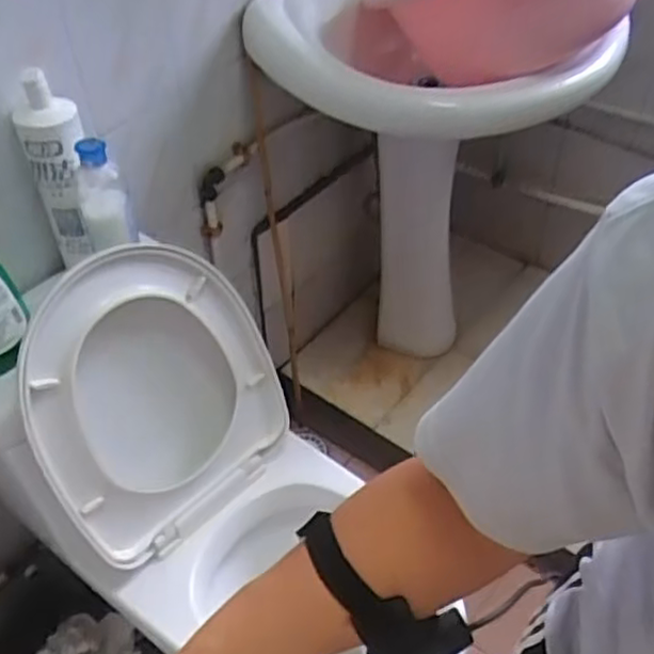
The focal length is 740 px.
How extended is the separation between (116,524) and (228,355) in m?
0.270

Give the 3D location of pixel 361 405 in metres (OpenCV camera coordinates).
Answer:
(0.080, 0.184, 1.708)

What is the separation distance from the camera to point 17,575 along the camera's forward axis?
127.8 centimetres

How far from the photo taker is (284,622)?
1.452 ft

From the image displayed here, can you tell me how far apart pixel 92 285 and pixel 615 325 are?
28.84 inches

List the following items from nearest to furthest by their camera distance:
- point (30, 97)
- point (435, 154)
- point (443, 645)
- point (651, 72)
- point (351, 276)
point (443, 645)
point (30, 97)
point (651, 72)
point (435, 154)
point (351, 276)

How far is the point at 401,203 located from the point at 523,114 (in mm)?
477

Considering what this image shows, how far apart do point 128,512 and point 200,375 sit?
206 mm

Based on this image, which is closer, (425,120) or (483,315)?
(425,120)

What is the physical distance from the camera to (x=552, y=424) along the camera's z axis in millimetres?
304

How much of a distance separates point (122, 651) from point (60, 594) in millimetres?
182

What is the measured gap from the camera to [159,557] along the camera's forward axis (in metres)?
1.041

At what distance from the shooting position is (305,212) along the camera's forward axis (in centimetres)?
150.7

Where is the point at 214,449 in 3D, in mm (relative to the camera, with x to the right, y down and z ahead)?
(-161, 177, 1066)

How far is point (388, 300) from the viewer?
1.646 meters

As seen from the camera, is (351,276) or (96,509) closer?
(96,509)

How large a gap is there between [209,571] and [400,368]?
78.8 centimetres

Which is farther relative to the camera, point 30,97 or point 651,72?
point 651,72

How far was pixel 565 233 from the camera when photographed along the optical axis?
193.0 centimetres

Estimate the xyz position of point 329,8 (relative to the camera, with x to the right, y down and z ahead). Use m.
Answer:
(0.005, -0.565, 1.353)

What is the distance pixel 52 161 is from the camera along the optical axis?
944 mm

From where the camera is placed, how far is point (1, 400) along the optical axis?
3.055ft

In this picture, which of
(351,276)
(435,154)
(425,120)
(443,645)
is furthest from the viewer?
(351,276)
